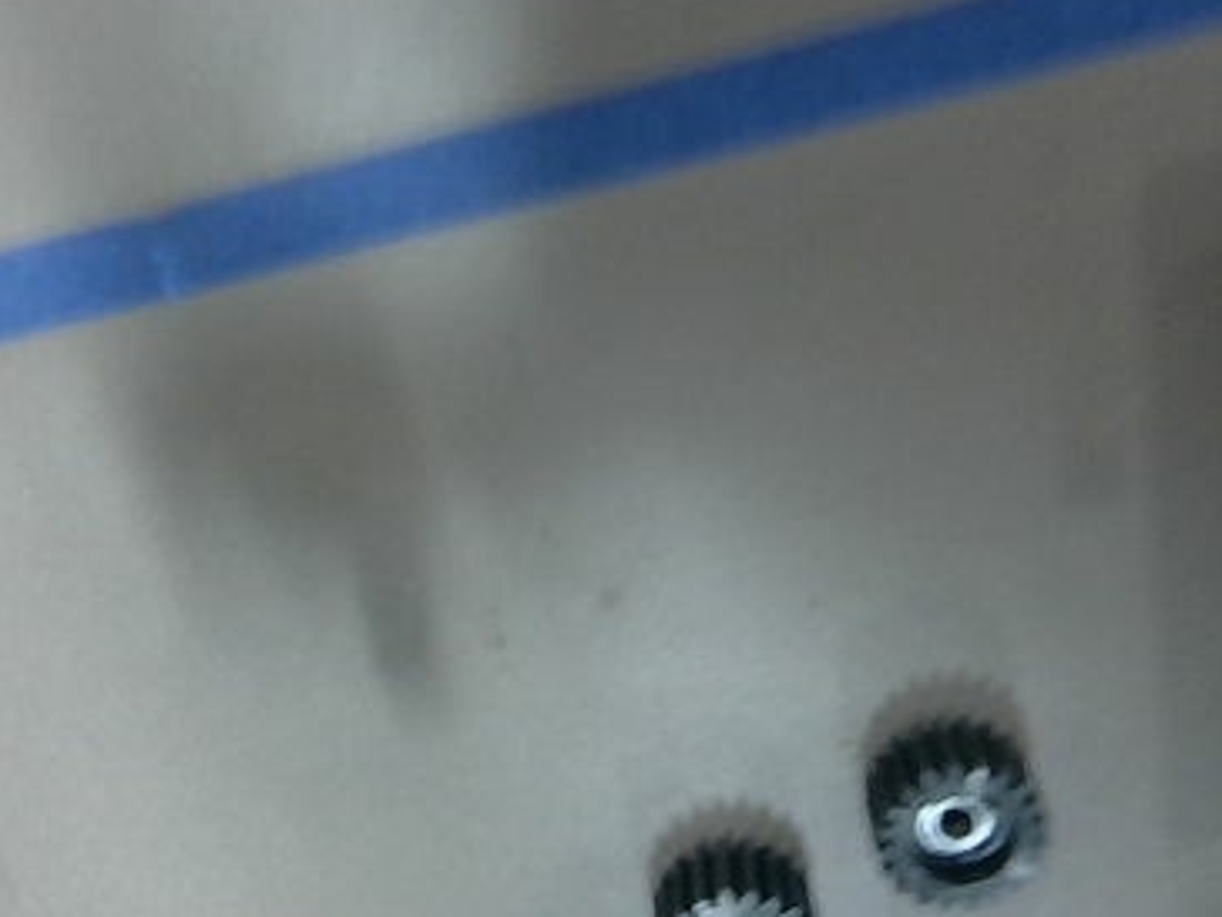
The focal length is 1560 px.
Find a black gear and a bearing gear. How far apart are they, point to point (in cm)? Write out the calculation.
Black gear: at (951, 791), depth ≈ 19.0 cm
Bearing gear: at (733, 908), depth ≈ 20.3 cm
Difference across the image ≈ 3.2 cm
Depth difference = 20.3 - 19.0 = 1.3 cm
Straight-line distance = √(difference across the image² + depth difference²) = √(3.2² + 1.3²) = 3.5 cm
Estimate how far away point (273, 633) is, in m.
0.192
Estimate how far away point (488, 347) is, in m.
0.180
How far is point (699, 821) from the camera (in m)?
0.203
